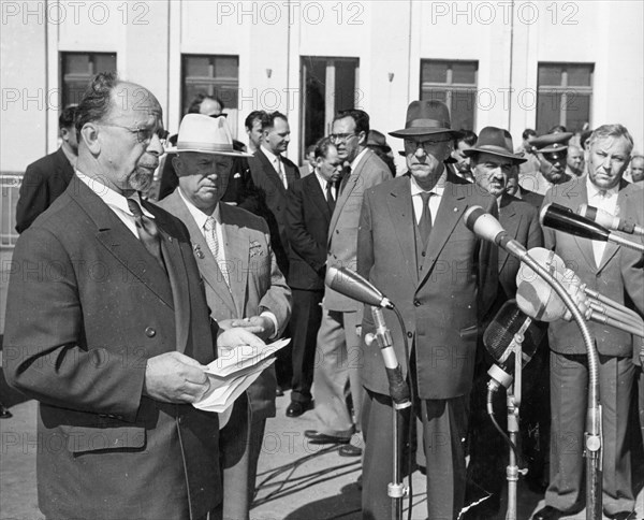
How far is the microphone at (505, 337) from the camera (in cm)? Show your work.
Opposite edges: (543, 324), (495, 389)
Actual size across the view ≈ 33.5 cm
Apparent size = √((543 - 495)² + (389 - 324)²) = 81 px
Focal length ≈ 940 px
Distance from the camera = focal length × actual size / apparent size = 940 × 33.5 / 81 = 388.8 cm
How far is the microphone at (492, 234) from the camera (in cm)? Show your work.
Opposite edges: (463, 213), (520, 255)
Actual size across the view ≈ 24.9 cm
Apparent size = √((520 - 463)² + (255 - 213)²) = 71 px
Distance from the camera = focal length × actual size / apparent size = 940 × 24.9 / 71 = 329.7 cm
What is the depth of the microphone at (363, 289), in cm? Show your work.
Opposite edges: (325, 273), (392, 303)
Actual size across the view ≈ 29.4 cm
Apparent size = √((392 - 325)² + (303 - 273)²) = 73 px
Distance from the camera = focal length × actual size / apparent size = 940 × 29.4 / 73 = 378.6 cm
